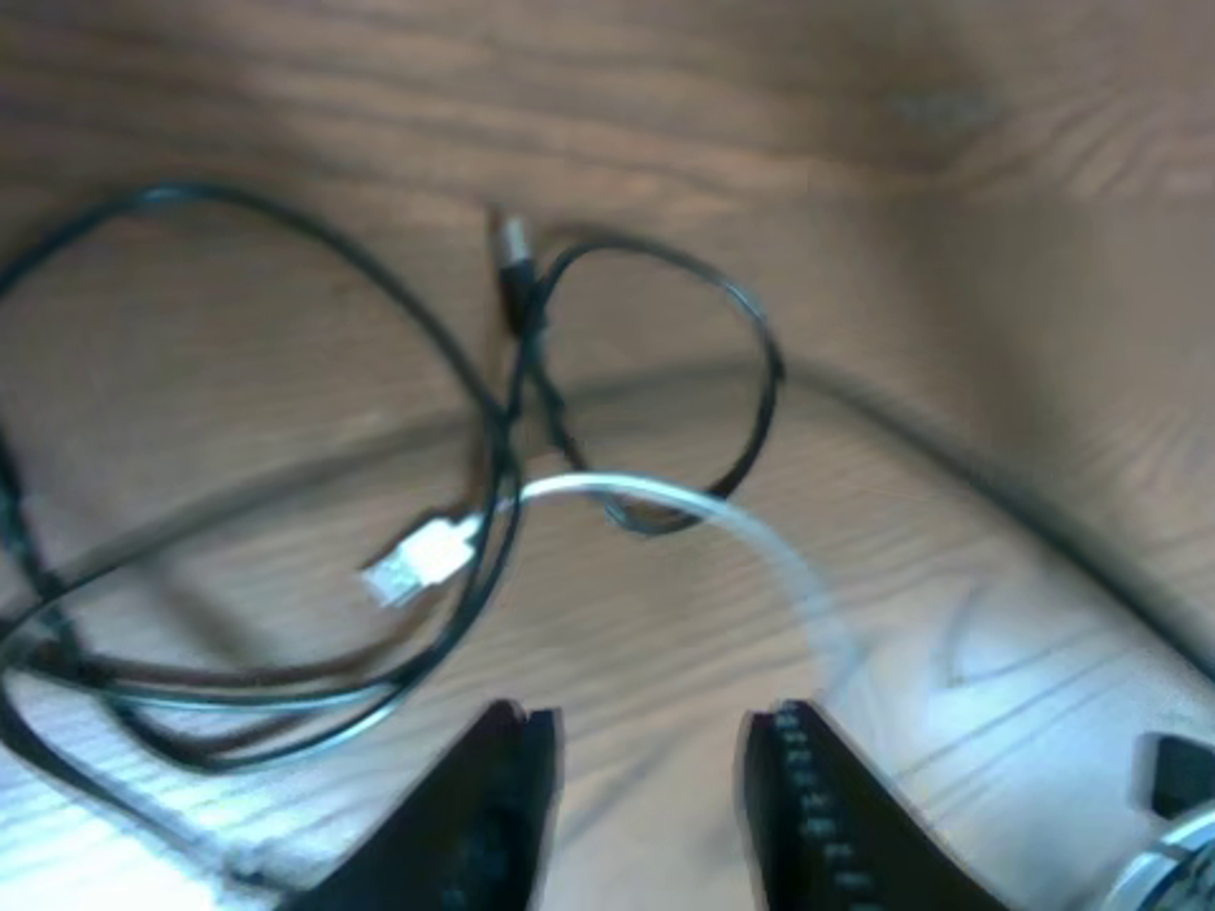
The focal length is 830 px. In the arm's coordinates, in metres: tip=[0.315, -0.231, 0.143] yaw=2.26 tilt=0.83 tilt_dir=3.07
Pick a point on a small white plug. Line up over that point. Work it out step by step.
Small white plug: pixel (434, 552)
Where the gripper would land: (303, 631)
Gap right in the image ~ 0.034 m
Gap up in the image ~ 0.020 m
Image right, in the arm's axes = (cos(yaw), sin(yaw)) = (cos(2.26), sin(2.26)) = (-0.636, 0.772)
Image up, in the arm's axes = (-sin(yaw), cos(yaw)) = (-0.772, -0.636)
Move = gap right * image right + gap up * image up = 0.034 * (-0.636, 0.772) + 0.020 * (-0.772, -0.636) = (-0.037, 0.014) m
Goal = tip + move = (0.315, -0.231) + (-0.037, 0.014) = (0.278, -0.217) m
Length of the move = sqrt((-0.037)**2 + 0.014**2) = 0.040 m
Lined up before moving (within 0.02 m)? 0.040 >= 0.02, so no
